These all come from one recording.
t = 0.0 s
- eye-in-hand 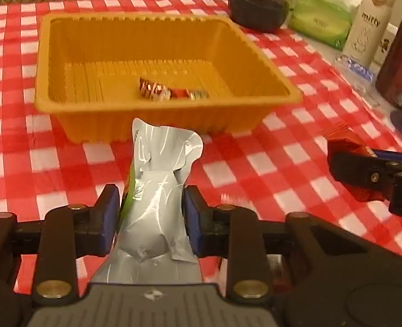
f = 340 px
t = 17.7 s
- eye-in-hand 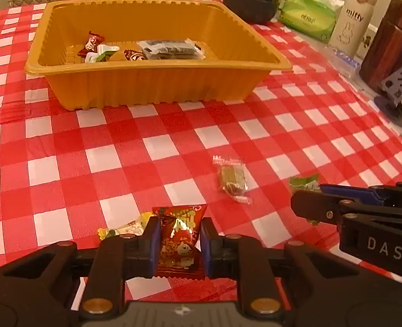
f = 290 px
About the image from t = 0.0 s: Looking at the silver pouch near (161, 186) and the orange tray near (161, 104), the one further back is the orange tray.
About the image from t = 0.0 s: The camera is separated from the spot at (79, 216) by 10.0 cm.
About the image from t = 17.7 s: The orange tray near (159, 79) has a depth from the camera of 26.5 cm.
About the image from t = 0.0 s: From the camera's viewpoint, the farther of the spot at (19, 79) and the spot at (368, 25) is the spot at (368, 25).
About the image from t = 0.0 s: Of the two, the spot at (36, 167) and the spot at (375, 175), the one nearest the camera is the spot at (375, 175).
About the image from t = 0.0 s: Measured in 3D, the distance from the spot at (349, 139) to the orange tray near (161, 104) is 16.0 cm.
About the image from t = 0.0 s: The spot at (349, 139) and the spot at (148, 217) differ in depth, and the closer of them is the spot at (148, 217).
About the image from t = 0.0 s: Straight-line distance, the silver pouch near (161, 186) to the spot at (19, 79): 31.9 cm.
